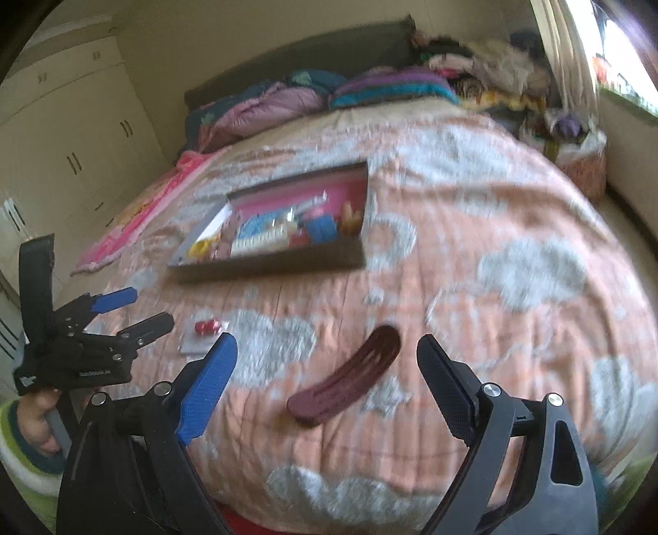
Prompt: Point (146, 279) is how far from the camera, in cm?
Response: Somewhere near 40.9 cm.

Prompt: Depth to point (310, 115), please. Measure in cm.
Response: 122.7 cm.

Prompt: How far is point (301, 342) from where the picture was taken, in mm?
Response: Maybe 231 mm.

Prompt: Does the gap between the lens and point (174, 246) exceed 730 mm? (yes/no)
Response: No.

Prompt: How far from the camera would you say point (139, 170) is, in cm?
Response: I'd estimate 205.0 cm.

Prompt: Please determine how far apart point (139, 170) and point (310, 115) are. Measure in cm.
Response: Roughly 215.3 cm.

